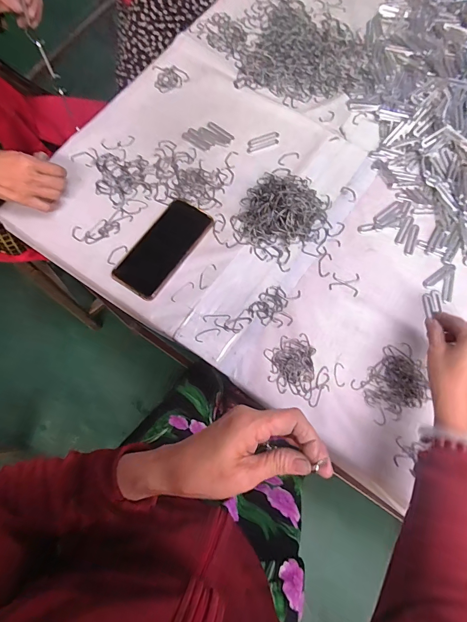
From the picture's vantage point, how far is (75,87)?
5.327 ft

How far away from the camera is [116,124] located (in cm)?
62.8

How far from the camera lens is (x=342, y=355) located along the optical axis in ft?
1.614

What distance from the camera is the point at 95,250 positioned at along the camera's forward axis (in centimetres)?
54.5

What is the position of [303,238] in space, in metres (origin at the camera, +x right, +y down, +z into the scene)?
(0.111, -0.115, 0.547)

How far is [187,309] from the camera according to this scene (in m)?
0.513

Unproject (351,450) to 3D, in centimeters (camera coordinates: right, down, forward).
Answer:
(16.0, 18.9, 46.9)

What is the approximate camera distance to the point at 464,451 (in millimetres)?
340

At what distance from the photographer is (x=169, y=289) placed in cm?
51.8

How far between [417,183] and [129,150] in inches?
19.48

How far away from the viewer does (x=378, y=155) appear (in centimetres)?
60.3

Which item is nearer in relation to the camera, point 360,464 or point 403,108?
point 360,464

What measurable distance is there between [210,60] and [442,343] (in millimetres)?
663

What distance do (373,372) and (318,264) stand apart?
179 millimetres

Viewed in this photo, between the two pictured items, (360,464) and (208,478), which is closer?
(208,478)

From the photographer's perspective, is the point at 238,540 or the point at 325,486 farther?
the point at 325,486

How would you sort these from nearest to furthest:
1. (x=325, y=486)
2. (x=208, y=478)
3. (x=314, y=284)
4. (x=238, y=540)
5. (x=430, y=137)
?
1. (x=208, y=478)
2. (x=238, y=540)
3. (x=314, y=284)
4. (x=430, y=137)
5. (x=325, y=486)

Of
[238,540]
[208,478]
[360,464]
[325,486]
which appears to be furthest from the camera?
[325,486]

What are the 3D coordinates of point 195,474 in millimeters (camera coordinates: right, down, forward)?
(-28, 121, 257)

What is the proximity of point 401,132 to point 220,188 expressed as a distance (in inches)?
13.17

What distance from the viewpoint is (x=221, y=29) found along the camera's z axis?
2.324ft

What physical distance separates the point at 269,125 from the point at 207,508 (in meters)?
0.615

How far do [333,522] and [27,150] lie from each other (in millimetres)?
1289
